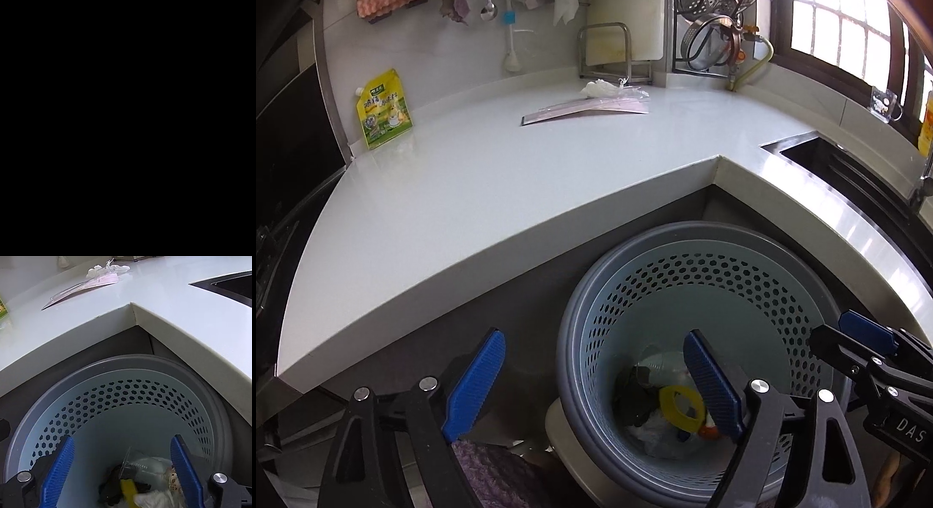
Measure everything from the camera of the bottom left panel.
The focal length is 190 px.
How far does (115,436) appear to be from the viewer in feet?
1.171

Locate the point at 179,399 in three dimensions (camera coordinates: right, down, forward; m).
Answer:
(0.070, 0.023, 0.246)

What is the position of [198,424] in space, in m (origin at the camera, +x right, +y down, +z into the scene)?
(0.087, 0.050, 0.216)

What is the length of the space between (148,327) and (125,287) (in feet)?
0.421

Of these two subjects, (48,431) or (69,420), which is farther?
(69,420)

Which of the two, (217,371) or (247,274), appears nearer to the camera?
(217,371)

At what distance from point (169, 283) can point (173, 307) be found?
0.105 meters

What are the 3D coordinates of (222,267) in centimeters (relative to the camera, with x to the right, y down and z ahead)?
(19.5, -23.7, 30.5)

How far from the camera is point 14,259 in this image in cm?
54.5

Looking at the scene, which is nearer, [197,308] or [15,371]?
[197,308]

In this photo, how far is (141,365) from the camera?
258mm

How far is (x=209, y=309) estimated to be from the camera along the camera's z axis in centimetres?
17.9

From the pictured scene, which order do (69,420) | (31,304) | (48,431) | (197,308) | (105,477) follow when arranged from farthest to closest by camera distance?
1. (31,304)
2. (105,477)
3. (69,420)
4. (48,431)
5. (197,308)

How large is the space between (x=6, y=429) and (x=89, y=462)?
0.228 metres

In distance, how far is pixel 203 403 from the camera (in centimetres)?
18.2

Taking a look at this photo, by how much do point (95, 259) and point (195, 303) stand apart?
662 millimetres

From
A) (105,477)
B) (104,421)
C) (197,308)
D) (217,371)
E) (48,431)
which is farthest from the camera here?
(105,477)

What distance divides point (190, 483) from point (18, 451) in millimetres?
229

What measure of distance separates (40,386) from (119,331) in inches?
5.68

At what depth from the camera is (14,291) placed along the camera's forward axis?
2.031 feet

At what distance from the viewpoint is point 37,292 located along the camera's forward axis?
65.4cm

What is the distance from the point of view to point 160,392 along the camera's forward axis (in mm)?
271

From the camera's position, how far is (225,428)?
142 millimetres
